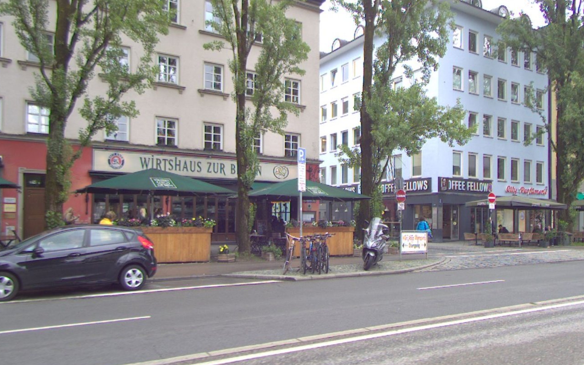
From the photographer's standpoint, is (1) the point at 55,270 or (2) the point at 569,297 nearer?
(2) the point at 569,297

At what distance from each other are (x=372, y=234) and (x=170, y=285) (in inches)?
247

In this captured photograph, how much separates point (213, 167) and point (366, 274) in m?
12.7

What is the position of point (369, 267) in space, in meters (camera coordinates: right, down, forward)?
(2.32, 2.45, 13.24)

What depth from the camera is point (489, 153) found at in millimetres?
34275

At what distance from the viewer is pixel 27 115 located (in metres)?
19.2

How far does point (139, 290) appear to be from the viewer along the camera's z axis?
9722 millimetres

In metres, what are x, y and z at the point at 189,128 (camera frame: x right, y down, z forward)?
(-5.10, -2.57, 22.48)

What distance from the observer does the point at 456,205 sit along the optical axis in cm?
3249

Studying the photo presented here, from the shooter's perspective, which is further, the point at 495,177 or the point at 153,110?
the point at 495,177

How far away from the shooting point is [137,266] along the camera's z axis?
10102 mm

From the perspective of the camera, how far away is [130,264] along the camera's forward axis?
9.97m

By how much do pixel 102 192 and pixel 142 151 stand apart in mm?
2557

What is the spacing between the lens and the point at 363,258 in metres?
13.4

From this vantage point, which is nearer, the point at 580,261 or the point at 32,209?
the point at 580,261

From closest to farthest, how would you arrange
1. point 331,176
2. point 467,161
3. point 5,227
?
point 5,227 < point 467,161 < point 331,176

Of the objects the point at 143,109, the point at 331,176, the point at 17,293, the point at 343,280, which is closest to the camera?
the point at 17,293

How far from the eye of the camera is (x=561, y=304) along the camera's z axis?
22.5ft

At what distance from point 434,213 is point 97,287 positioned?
82.7 feet

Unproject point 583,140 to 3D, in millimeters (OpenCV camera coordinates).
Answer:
(16594, -2284, 25534)

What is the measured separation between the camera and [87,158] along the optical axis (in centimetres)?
2005

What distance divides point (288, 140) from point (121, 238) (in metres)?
16.2

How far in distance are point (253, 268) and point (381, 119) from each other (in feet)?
34.7
